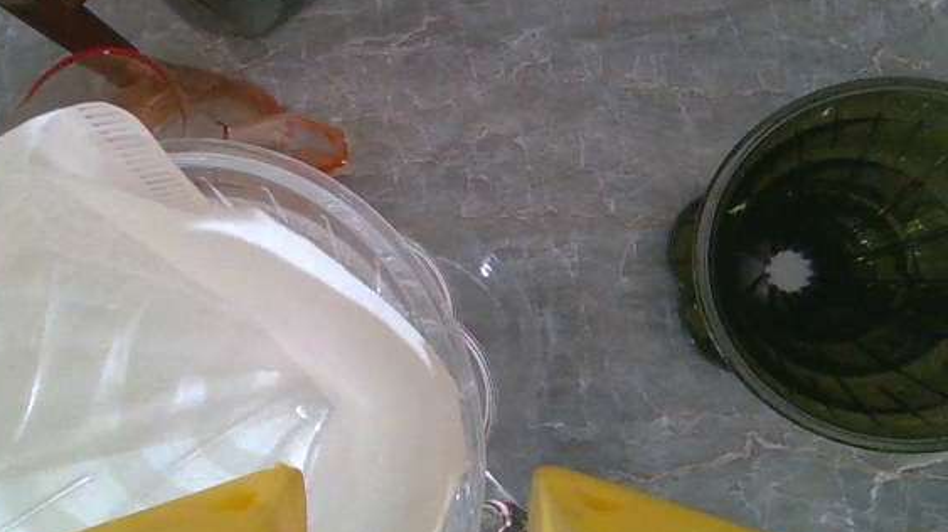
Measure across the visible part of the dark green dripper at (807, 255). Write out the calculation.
Real span ≈ 9.6 cm
Edges: (807, 95), (807, 428)
Apparent span = 428 - 95 = 333 px
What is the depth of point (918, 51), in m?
0.259
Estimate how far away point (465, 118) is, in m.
0.295
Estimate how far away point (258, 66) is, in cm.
31.7
